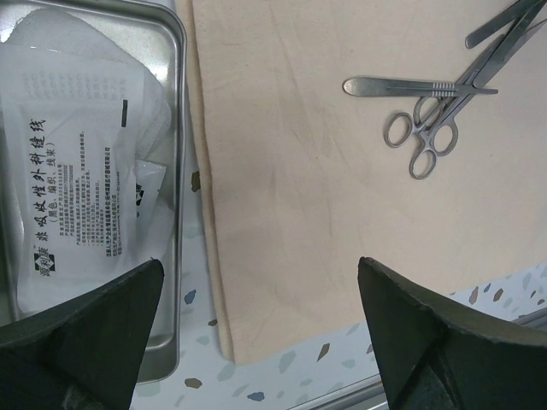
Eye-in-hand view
What forward advance puts the fingertips level with the white gauze packet @ (x=71, y=107)?
About 2 inches
Must the end effector translate rightward to align with the white gauze packet @ (x=71, y=107)? Yes or no?
No
